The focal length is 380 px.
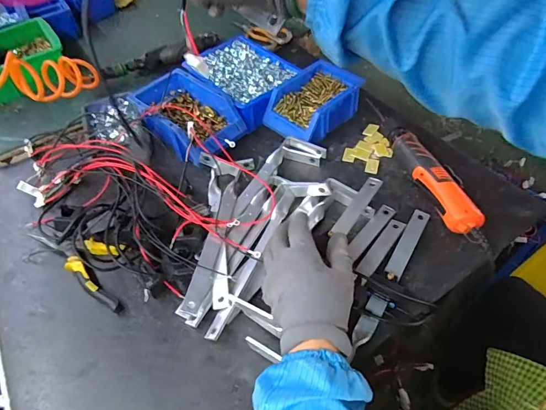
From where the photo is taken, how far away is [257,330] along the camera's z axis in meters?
0.459

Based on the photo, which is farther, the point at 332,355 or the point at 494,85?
the point at 332,355

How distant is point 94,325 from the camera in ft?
1.570

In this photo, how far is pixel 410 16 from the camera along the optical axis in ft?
0.922

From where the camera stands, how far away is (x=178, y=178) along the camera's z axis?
63.4 centimetres

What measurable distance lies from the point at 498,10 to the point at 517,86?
0.053 meters

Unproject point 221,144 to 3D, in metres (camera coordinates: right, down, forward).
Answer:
(-0.082, -0.097, 0.612)

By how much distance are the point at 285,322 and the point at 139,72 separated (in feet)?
2.219

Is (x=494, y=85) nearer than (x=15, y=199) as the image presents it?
Yes

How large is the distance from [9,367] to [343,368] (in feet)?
1.280

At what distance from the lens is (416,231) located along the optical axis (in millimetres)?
517

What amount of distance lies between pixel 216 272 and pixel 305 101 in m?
0.346

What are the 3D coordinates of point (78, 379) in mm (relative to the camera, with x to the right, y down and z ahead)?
(-221, 198, 433)

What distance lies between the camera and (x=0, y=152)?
68.2 cm

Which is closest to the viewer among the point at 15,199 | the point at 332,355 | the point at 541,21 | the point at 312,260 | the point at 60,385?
the point at 541,21

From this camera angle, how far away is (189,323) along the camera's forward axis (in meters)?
0.462

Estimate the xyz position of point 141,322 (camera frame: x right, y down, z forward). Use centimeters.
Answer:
(-16.3, 14.6, 47.3)

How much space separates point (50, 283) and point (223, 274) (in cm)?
24.3

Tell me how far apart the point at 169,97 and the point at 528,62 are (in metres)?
0.576

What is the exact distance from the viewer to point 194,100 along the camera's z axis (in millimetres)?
703

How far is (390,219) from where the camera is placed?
21.07 inches

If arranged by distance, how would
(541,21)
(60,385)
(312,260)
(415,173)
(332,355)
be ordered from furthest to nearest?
(415,173), (60,385), (312,260), (332,355), (541,21)

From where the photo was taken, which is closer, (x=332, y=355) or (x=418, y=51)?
(x=418, y=51)
